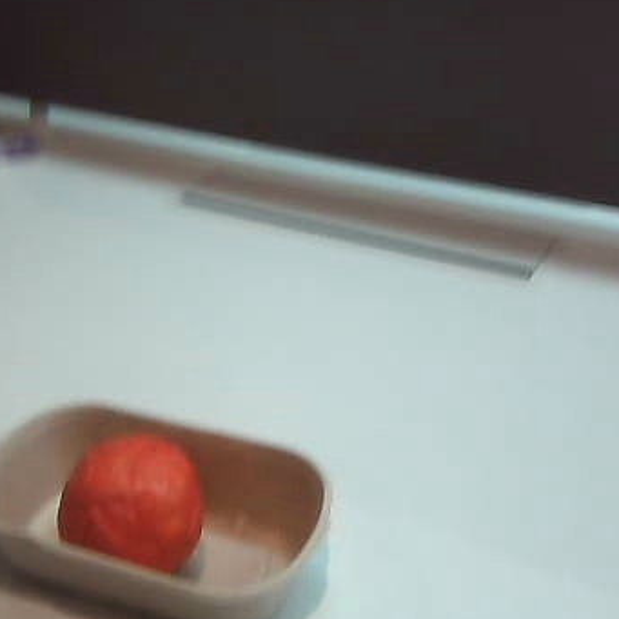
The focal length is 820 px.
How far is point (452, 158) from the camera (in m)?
0.836
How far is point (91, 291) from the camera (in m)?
0.701
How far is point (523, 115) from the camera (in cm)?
77.8
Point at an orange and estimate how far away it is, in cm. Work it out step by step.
Position in the image: (131, 498)
Edge pixels: (72, 476), (202, 517)
Span in pixels = √((202 − 72)² + (517 − 476)²) = 136 px
Physical span ≈ 6.6 cm
Distance = focal length × physical span ÷ span in pixels = 820 × 6.6 ÷ 136 = 39.8 cm
